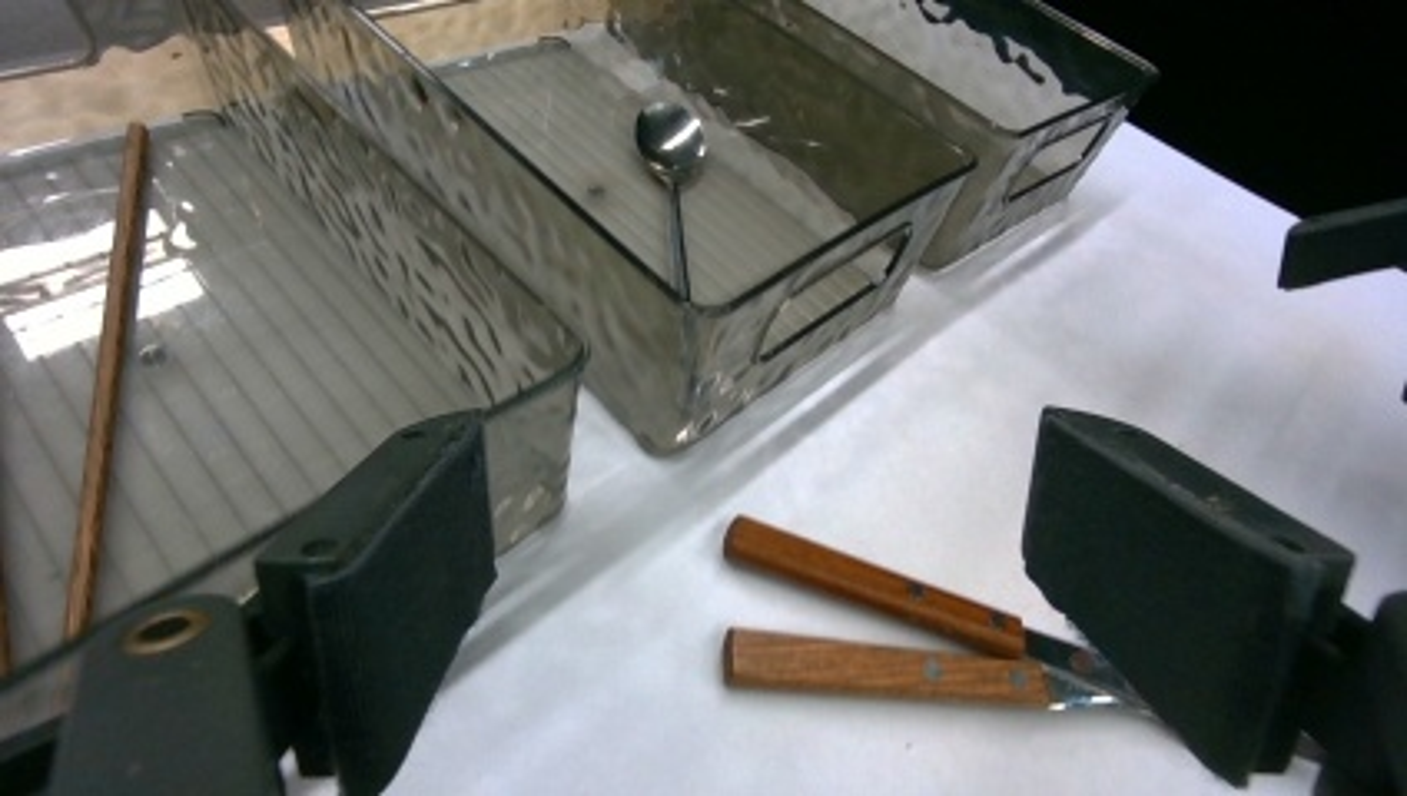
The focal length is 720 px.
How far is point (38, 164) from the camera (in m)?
0.279
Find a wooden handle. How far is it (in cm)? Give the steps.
Location: (758, 545)
Edge pixels: (726, 534), (1023, 640)
Size in pixels = sqrt((1023 - 726)^2 + (640 - 534)^2) = 315 px
Physical size: about 9.8 cm
Distance = focal length * physical size / size in pixels = 720 * 9.8 / 315 = 22.4 cm
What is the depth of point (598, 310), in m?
0.230
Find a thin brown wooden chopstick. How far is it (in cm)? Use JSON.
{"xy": [121, 306], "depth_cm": 24.2}
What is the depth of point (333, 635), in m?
0.062
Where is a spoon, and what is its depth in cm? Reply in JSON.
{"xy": [671, 144], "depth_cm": 34.3}
